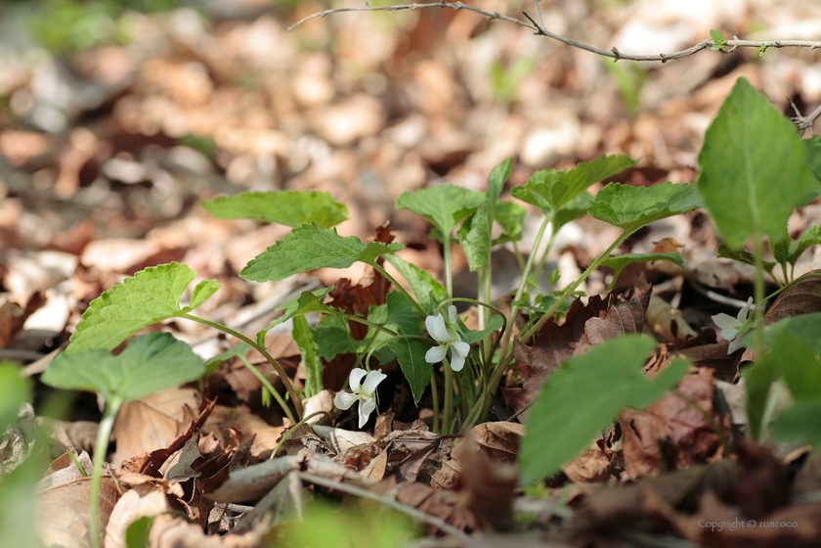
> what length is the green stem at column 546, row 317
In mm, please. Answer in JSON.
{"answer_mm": 84}
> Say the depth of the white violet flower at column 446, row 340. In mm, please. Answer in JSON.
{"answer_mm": 223}
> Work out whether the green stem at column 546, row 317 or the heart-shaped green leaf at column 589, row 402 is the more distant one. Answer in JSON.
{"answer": "green stem"}
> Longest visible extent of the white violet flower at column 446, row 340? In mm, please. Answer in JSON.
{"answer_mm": 20}
